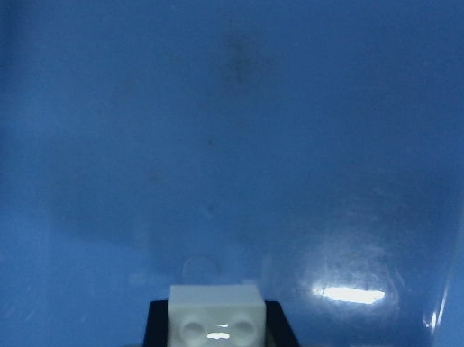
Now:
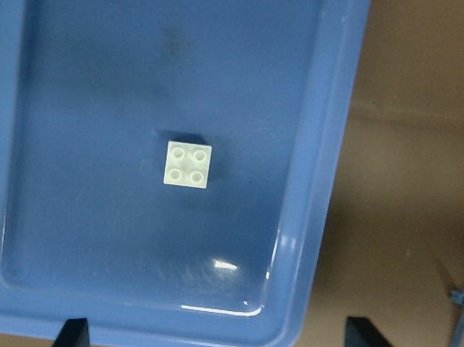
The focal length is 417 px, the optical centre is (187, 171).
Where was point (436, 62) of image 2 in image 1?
out of view
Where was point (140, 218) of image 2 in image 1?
out of view
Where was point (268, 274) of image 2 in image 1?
out of view
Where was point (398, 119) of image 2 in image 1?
out of view
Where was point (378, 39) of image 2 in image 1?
out of view
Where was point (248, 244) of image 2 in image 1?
out of view
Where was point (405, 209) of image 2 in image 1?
out of view
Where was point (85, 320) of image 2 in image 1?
on the gripper
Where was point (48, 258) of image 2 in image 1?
out of view
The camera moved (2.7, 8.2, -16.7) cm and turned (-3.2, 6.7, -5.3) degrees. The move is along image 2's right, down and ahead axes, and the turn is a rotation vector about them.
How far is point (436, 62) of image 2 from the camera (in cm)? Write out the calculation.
Same point in image 1: out of view, so can't triangulate
Depth ≈ 36.3 cm
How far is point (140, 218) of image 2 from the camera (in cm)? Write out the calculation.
Same point in image 1: out of view, so can't triangulate
Depth ≈ 36.6 cm
